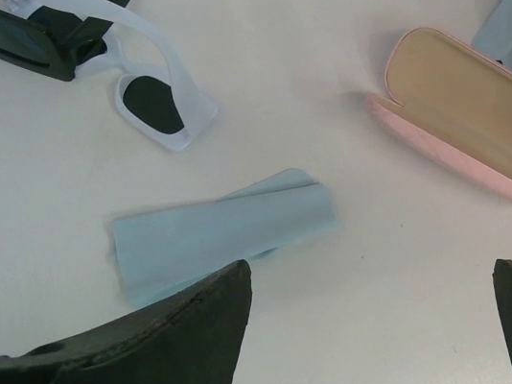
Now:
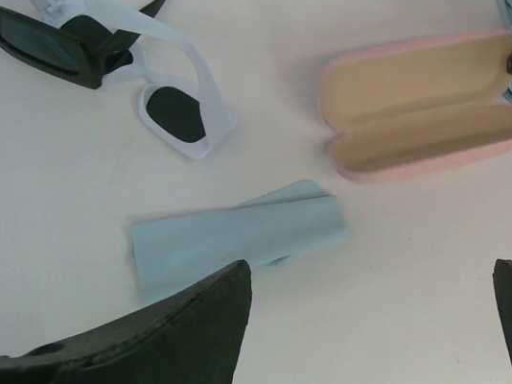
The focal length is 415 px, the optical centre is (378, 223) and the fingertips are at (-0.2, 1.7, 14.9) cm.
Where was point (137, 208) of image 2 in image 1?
[118, 203]
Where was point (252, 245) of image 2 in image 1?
[239, 238]
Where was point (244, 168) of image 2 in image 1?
[228, 158]
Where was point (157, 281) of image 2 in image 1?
[141, 278]
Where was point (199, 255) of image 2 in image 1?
[184, 250]
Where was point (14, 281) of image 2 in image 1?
out of view
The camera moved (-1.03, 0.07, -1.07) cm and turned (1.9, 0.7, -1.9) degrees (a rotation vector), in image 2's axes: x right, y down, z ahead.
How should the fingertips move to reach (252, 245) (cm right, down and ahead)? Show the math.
In image 1: (239, 238)
Lens distortion: small
With the camera's turn undone = (239, 238) rotated by (-1.9, -0.7, 1.9) degrees = (232, 247)
Parallax in x = 232 - 252 = -20 px
Pixels from centre = 232 - 378 = -146 px
Depth = (focal length * move right - pixels from centre * move ahead) / parallax = (415 * (-1.03) - (-146) * (-1.07)) / (-20) = (-427.45 - 156.22) / (-20) = -583.67 / (-20) = 29.2 cm
Right of the camera = (x - centre x) * depth / focal length = (252 - 378) * 29.2 / 415 = -8.9 cm
Down from the camera = (y - centre y) * depth / focal length = (245 - 223) * 29.2 / 415 = 1.5 cm
From the fingertips = (right, down, depth) - fingertips = (-8.9, 1.5, 29.2) - (-0.2, 1.7, 14.9) = (-8.7, -0.2, 14.3) cm
Would the fingertips close on that exact spot? no
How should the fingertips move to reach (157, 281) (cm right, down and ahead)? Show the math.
In image 1: (141, 278)
Lens distortion: small
With the camera's turn undone = (141, 278) rotated by (-1.9, -0.7, 1.9) degrees = (131, 284)
Parallax in x = 131 - 157 = -26 px
Pixels from centre = 131 - 378 = -247 px
Depth = (focal length * move right - pixels from centre * move ahead) / parallax = (415 * (-1.03) - (-247) * (-1.07)) / (-26) = (-427.45 - 264.29) / (-26) = -691.74 / (-26) = 26.6 cm
Right of the camera: about -14.3 cm
Down from the camera: about 3.8 cm
From the fingertips = (right, down, depth) - fingertips = (-14.3, 3.8, 26.6) - (-0.2, 1.7, 14.9) = (-14.1, 2.1, 11.7) cm
Would the fingertips close on that exact spot? no
